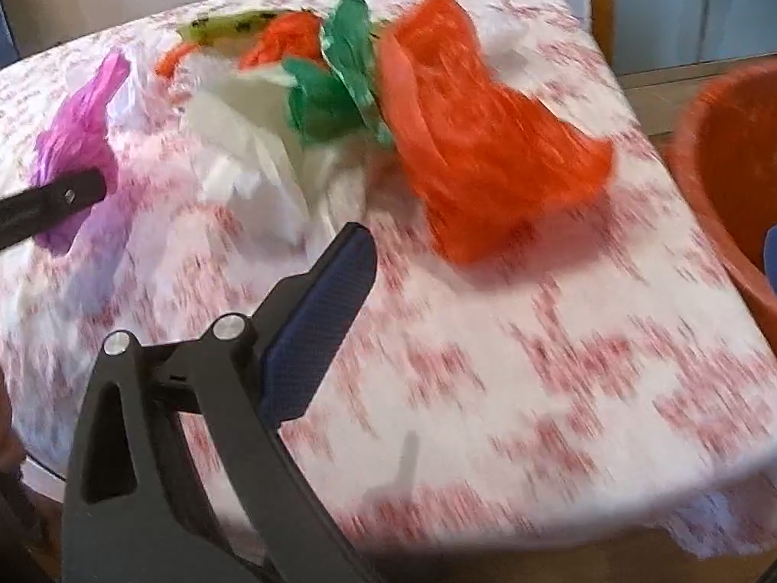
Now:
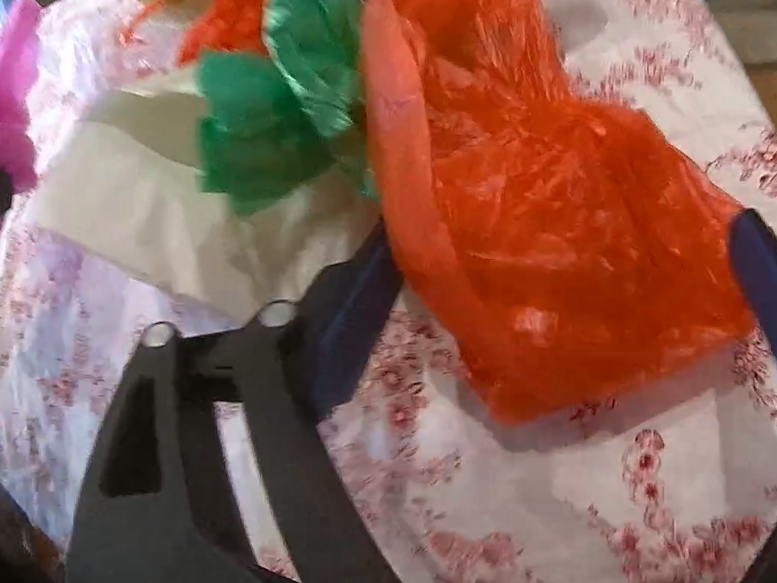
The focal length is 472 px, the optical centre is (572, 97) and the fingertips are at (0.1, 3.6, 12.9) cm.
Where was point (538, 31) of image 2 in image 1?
[477, 62]
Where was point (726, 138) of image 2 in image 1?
[603, 127]
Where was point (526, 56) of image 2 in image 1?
[469, 74]
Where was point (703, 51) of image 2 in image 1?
[593, 80]
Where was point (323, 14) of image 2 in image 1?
[349, 46]
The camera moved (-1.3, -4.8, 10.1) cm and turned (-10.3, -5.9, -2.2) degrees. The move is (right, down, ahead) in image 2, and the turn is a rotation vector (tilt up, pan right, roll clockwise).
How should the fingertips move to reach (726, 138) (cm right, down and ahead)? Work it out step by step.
Same point in image 1: (603, 127)
Lens distortion: small
Corrected for the turn = (603, 127) rotated by (10.3, 5.9, 2.2) degrees = (653, 44)
Parallax in y = 44 - 138 = -94 px
Pixels from centre = 44 - 97 = -53 px
Depth = (focal length × move down - pixels from centre × move ahead) / parallax = (472 × (-4.8) - (-53) × 10.1) / (-94) = (-2265.6 - (-535.3)) / (-94) = -1730.3 / (-94) = 18.4 cm
Right of the camera ≈ 6.3 cm
Down from the camera ≈ 1.7 cm
From the fingertips = (right, down, depth) - fingertips = (6.3, 1.7, 18.4) - (0.1, 3.6, 12.9) = (6.2, -1.9, 5.5) cm
Is that point where the fingertips would close? no
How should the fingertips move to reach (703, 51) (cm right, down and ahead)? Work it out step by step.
Same point in image 1: (593, 80)
Lens distortion: too large to triangulate
Depth by eye ≈ 22.0 cm
Right of the camera ≈ 6.3 cm
Down from the camera ≈ -2.2 cm
From the fingertips = (right, down, depth) - fingertips = (6.3, -2.2, 22.0) - (0.1, 3.6, 12.9) = (6.2, -5.8, 9.1) cm
Is that point where the fingertips would close? no
